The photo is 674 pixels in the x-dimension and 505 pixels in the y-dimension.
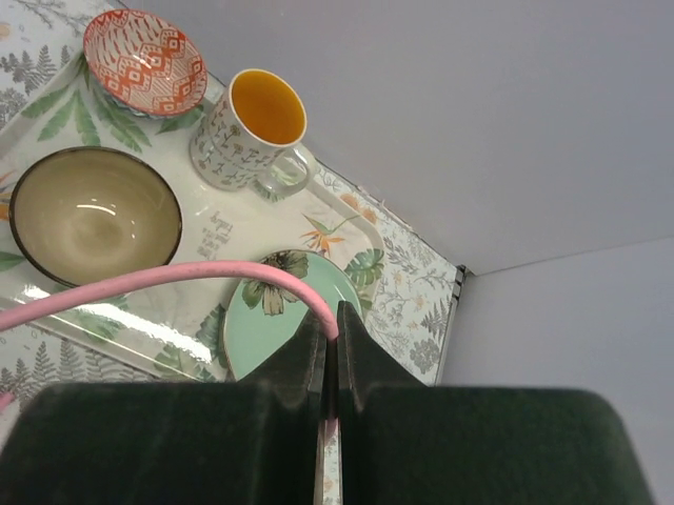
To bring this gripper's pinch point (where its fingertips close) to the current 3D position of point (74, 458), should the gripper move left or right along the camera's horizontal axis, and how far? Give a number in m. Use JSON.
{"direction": "left", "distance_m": 0.018}

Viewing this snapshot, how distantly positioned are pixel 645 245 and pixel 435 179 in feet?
0.99

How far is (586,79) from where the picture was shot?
411 mm

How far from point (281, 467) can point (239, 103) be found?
1.465 ft

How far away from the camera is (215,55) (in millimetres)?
521

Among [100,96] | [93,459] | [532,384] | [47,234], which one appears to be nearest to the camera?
[93,459]

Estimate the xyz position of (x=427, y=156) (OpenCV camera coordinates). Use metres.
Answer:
(0.122, -0.138, 0.564)

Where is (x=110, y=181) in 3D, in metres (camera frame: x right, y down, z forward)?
(-0.213, -0.071, 0.385)

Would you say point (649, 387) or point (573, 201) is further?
point (573, 201)

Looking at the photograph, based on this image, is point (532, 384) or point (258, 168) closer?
point (258, 168)

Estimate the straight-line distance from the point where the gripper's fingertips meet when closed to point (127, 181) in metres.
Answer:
0.32

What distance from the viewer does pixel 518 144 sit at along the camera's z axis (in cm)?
50.2

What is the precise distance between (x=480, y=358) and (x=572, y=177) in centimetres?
31.2

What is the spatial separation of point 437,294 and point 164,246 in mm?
464

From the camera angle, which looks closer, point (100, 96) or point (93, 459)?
point (93, 459)

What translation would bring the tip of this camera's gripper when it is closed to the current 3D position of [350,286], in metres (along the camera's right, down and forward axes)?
(0.018, 0.021, 0.408)

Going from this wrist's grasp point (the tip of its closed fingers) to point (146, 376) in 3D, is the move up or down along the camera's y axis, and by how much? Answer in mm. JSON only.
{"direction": "down", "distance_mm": 101}

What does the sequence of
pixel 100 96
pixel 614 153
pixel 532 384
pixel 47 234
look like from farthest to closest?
pixel 532 384 → pixel 614 153 → pixel 100 96 → pixel 47 234

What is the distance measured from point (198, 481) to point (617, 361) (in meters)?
0.62

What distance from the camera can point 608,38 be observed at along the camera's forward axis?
0.38 m

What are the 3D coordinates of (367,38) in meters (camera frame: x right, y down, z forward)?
(0.032, -0.237, 0.446)

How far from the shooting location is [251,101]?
441mm

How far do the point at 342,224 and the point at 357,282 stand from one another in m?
0.09

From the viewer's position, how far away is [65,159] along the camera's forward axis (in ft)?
1.15

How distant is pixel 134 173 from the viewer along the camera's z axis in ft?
1.26

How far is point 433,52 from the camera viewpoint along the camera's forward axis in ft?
1.43

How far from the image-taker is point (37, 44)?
1.362 feet
